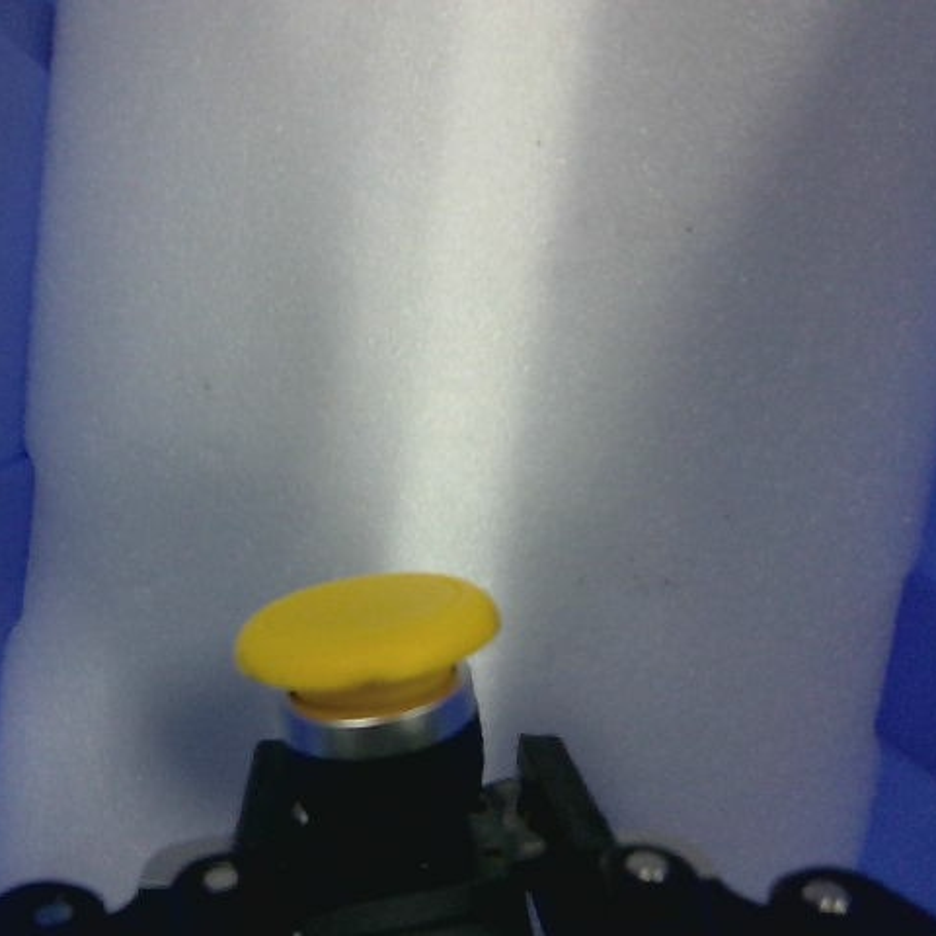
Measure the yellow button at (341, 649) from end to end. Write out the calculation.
True size: about 4.3 cm
Edge pixels: (239, 663), (498, 628)
Size in pixels = sqrt((498 - 239)^2 + (663 - 628)^2) = 261 px
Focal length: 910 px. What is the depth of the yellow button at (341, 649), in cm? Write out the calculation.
Distance from the camera = focal length * true size / size in pixels = 910 * 4.3 / 261 = 15.0 cm
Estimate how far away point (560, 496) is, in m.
0.178
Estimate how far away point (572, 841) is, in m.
0.122
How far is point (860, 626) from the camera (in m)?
0.180
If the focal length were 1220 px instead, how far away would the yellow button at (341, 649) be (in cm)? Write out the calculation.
Distance from the camera = focal length * true size / size in pixels = 1220 * 4.3 / 261 = 20.1 cm
